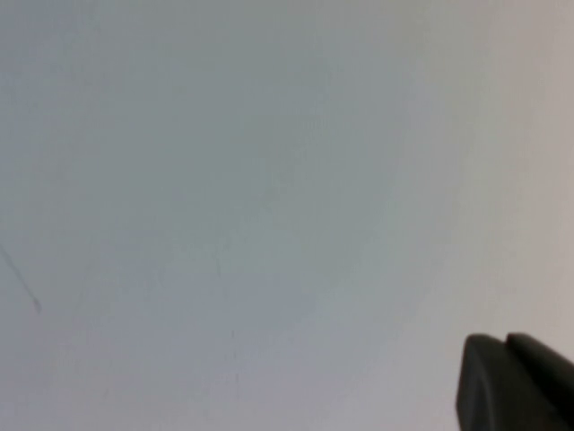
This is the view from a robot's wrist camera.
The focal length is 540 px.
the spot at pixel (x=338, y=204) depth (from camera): 45.4 centimetres
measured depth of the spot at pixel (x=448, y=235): 47.5 centimetres
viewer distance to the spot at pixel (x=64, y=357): 46.3 centimetres
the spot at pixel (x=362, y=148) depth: 44.4 centimetres
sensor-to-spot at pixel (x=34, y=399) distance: 46.8 centimetres
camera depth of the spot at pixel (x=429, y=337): 49.8 centimetres
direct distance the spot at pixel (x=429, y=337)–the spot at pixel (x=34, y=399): 34.9 centimetres
